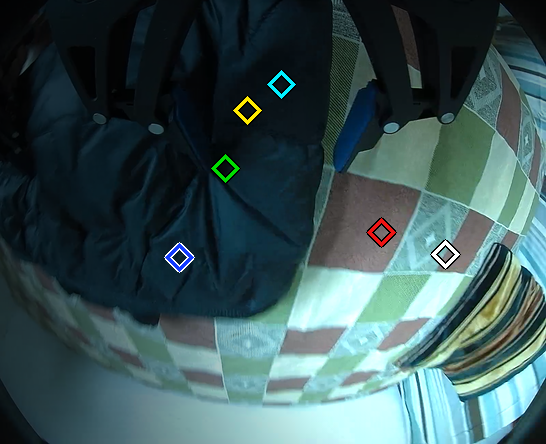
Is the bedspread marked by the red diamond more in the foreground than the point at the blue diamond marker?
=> no
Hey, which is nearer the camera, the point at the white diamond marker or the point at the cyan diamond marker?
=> the point at the cyan diamond marker
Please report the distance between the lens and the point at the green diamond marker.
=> approximately 114 mm
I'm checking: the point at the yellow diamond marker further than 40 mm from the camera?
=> yes
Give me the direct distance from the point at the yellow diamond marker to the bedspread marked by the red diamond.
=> approximately 171 mm
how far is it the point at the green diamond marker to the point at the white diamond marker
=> approximately 296 mm
